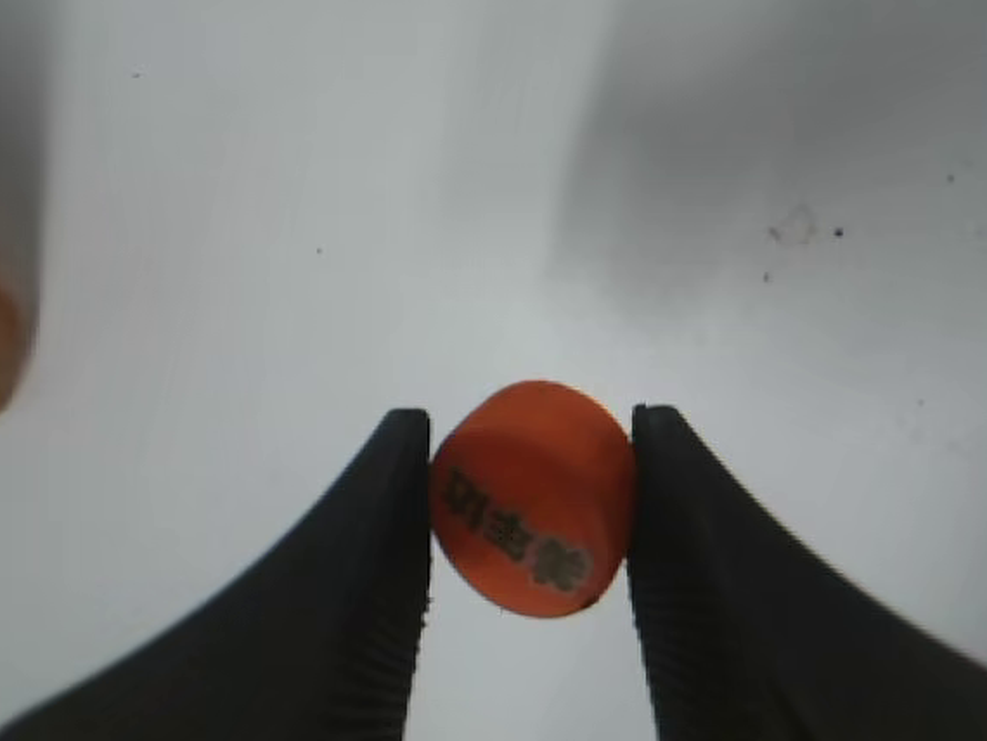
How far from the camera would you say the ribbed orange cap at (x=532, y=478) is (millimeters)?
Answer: 103 millimeters
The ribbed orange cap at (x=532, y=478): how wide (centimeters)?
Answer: 2.5 centimeters
